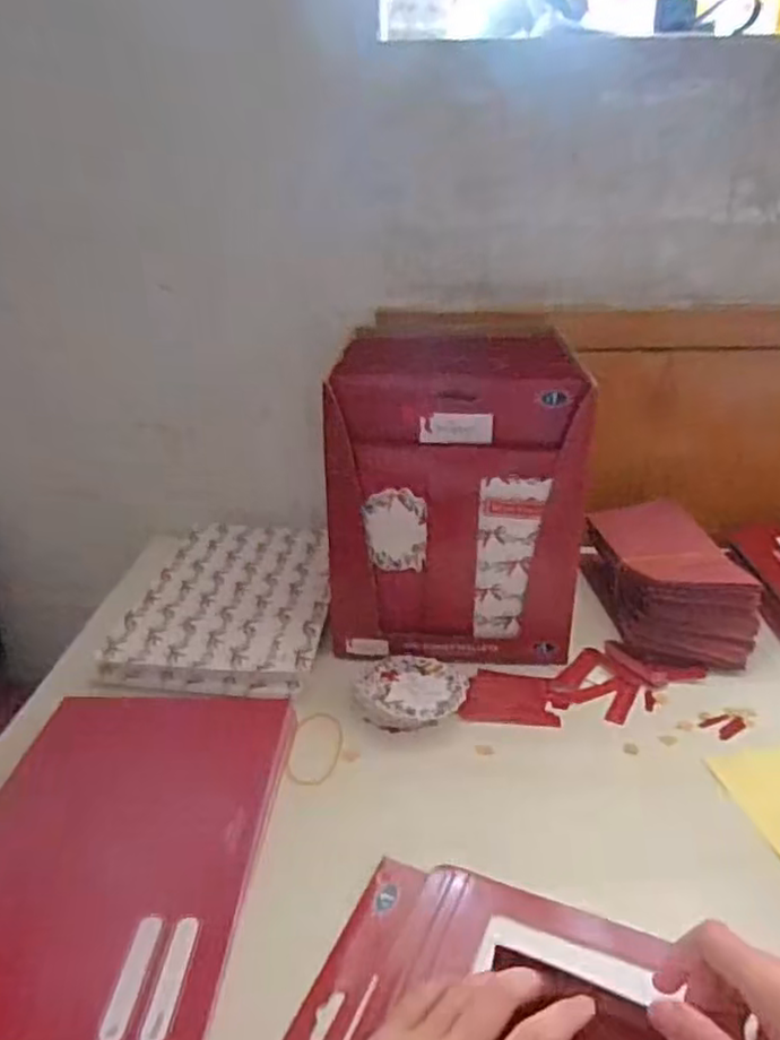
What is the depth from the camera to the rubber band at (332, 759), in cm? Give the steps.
Edges: (326, 712), (307, 786)
Real size parallel to the image plane ~ 5.5 cm
Apparent size = sqrt((326 - 307)**2 + (786 - 712)**2) = 76 px
Focal length ~ 760 px
Depth = focal length * real size / apparent size = 760 * 5.5 / 76 = 55.0 cm
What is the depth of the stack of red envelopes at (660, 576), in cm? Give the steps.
Edges: (591, 586), (760, 586)
Real size parallel to the image plane ~ 16.0 cm
Apparent size = 760 - 591 = 169 px
Depth = focal length * real size / apparent size = 760 * 16.0 / 169 = 72.0 cm
